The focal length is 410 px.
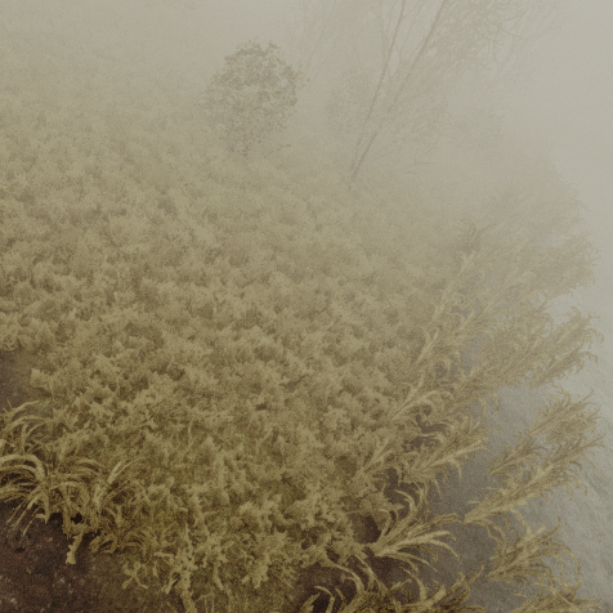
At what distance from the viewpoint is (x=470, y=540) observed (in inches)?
281

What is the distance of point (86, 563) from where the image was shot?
15.3 ft

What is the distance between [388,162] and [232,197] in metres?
9.66

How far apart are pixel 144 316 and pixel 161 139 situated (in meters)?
6.67

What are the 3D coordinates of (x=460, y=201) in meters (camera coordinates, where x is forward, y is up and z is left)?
(17.05, 4.35, -6.19)

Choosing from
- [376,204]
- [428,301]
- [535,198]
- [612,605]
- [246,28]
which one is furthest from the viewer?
[246,28]

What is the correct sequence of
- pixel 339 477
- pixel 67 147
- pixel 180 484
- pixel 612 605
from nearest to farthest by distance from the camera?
1. pixel 180 484
2. pixel 339 477
3. pixel 612 605
4. pixel 67 147

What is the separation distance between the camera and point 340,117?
54.8ft

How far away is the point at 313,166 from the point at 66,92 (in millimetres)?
7873

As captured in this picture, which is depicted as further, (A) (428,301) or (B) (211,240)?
(A) (428,301)

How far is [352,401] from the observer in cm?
739

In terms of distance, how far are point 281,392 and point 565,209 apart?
63.4ft

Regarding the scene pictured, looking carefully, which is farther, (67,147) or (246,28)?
(246,28)

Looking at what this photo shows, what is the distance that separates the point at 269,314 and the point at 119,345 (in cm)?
286

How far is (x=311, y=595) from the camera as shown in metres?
5.52

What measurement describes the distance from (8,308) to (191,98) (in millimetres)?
10735

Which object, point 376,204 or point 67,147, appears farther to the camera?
point 376,204

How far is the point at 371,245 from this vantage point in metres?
12.0

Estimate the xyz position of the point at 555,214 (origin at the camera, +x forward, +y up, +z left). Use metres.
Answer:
(18.12, 3.99, -10.43)

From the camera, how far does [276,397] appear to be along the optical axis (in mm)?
7039

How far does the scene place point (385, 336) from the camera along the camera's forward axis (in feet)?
29.3

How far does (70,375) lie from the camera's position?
5.52 metres

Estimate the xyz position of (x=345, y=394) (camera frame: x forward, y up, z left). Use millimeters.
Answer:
(7408, -1487, -642)
